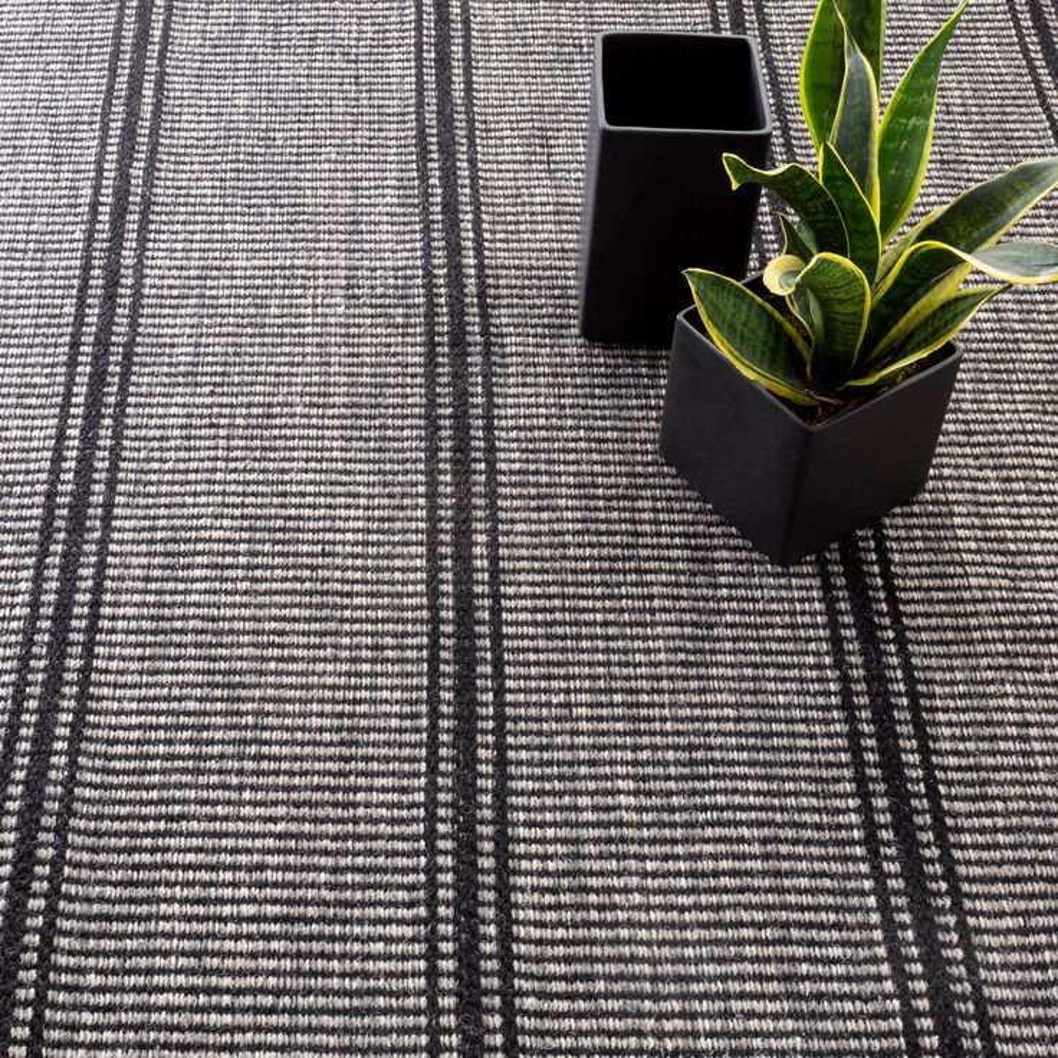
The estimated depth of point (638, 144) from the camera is forty-six inches.
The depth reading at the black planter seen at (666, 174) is forty-six inches.
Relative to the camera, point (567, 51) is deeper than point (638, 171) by twelve inches.
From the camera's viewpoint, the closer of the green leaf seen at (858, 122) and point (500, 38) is the green leaf seen at (858, 122).
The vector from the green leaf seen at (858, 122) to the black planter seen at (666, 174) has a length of six inches.
